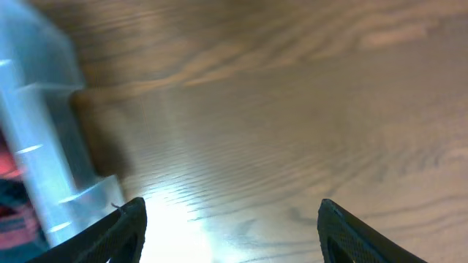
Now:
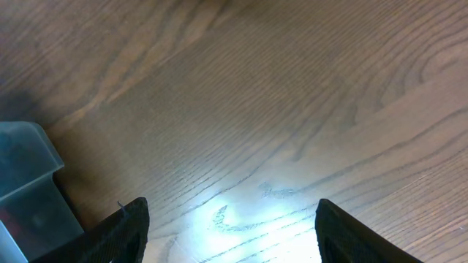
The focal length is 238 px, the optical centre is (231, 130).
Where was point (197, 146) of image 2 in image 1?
[250, 156]
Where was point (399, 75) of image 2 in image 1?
[422, 154]
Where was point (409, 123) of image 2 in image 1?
[417, 194]
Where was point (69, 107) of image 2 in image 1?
[143, 74]
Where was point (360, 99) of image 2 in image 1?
[390, 163]
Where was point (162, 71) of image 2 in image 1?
[247, 78]
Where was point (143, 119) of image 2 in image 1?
[211, 113]
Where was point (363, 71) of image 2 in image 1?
[399, 142]
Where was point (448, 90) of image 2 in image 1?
[449, 178]
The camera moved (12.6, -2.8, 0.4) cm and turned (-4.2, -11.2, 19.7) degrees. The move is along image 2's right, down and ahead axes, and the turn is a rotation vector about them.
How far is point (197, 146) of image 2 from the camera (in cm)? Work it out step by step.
Match in image 1: (250, 156)
Lens distortion: small
Corrected for the turn = (250, 156) rotated by (4.2, 11.2, -19.7) degrees = (302, 123)
Disparity in x = 302 - 197 = 105 px
Pixels from centre = 302 - 231 = 71 px
Depth = (focal length · move right - pixels from centre · move ahead) / disparity = (238 · 12.6 - 71 · 0.4) / 105 = (2998.8 - 28.4) / 105 = 2970.4 / 105 = 28.3 cm
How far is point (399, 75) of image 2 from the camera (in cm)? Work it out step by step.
Match in image 1: (422, 154)
Lens distortion: small
Corrected for the turn = (422, 154) rotated by (4.2, 11.2, -19.7) degrees = (508, 51)
Disparity in x = 508 - 399 = 109 px
Pixels from centre = 508 - 231 = 277 px
Depth = (focal length · move right - pixels from centre · move ahead) / disparity = (238 · 12.6 - 277 · 0.4) / 109 = (2998.8 - 110.8) / 109 = 2888 / 109 = 26.5 cm
